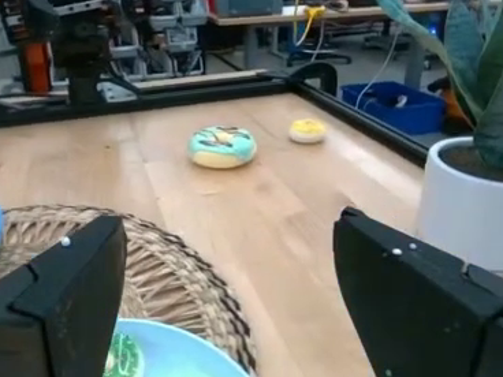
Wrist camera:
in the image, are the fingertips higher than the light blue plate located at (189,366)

yes

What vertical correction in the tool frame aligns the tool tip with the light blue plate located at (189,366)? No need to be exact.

down by 6 inches

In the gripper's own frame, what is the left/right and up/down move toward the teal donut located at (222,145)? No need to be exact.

right by 1 inch; down by 5 inches

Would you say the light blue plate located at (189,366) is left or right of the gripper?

left

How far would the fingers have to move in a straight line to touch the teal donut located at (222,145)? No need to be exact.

16 inches

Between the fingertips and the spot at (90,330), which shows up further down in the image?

the spot at (90,330)

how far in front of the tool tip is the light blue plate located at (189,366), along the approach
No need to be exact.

4 inches

